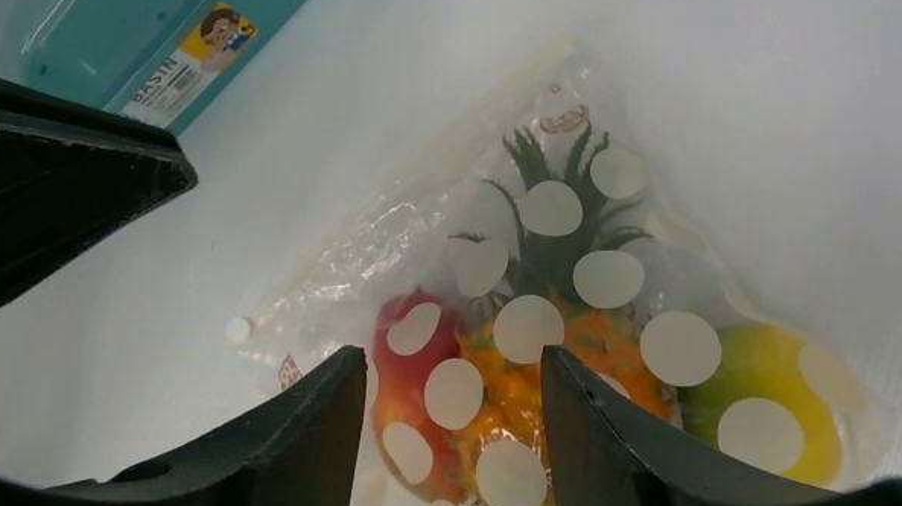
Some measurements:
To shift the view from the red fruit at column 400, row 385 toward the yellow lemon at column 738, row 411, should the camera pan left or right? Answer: right
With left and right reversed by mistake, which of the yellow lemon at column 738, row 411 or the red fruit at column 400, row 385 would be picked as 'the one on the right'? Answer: the red fruit
